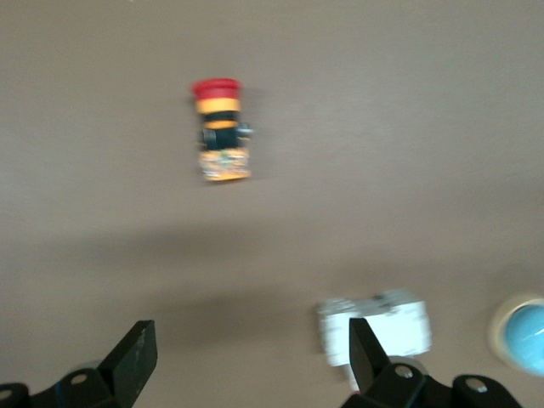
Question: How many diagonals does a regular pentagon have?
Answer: A regular pentagon has five diagonals.

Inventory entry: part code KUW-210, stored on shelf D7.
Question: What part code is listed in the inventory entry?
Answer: The part code listed is KUW-210.

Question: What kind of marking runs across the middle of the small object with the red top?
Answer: It has dark and yellow-orange bands across its middle.

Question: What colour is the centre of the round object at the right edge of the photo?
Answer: Its centre is light blue.

Question: How far is pixel <160, 163> from where the picture was taken, in centimeters?
Answer: 28.0 cm

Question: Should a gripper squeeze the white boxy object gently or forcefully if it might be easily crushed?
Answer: Gently

Question: What depth would a depth sensor at the camera report for pixel <65, 111>, in centimeters?
Answer: 27.4 cm

